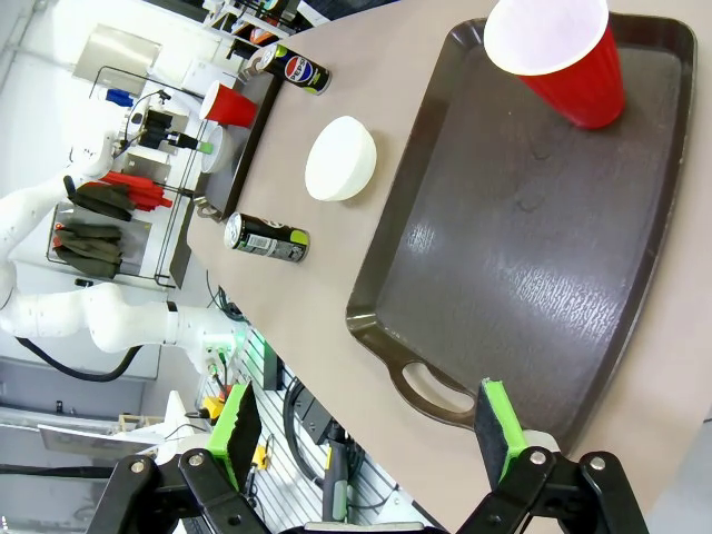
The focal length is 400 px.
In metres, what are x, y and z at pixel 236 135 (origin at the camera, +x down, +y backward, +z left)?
(-0.336, -0.894, 0.298)

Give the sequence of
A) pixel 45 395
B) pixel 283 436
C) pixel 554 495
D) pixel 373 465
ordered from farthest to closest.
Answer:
1. pixel 45 395
2. pixel 283 436
3. pixel 373 465
4. pixel 554 495

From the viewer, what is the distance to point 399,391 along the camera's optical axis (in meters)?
0.36

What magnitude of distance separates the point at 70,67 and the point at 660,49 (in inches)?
181.81

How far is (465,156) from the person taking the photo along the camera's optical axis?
0.39 m

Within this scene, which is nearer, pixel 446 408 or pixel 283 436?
pixel 446 408

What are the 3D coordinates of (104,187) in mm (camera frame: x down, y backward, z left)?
(-941, -3622, 2735)

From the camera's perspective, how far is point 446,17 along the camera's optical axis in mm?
451

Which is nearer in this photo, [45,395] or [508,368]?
[508,368]

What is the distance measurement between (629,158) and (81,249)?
4706 millimetres

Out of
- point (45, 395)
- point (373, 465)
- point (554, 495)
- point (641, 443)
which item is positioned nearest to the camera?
point (554, 495)

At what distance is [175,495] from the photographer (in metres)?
0.09

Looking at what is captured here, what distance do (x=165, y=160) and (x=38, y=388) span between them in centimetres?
309.4

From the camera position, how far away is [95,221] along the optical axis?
12.453 ft

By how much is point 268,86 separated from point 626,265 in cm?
82.7

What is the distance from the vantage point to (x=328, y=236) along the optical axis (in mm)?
557

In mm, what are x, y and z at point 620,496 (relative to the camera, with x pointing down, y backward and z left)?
(51, -70, -60)

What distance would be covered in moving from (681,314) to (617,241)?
0.07 meters

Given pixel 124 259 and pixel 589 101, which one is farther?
pixel 124 259

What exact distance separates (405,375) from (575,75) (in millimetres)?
302

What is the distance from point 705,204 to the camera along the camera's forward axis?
213 mm

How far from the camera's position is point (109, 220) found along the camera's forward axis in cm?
387.6

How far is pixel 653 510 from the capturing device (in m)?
0.20
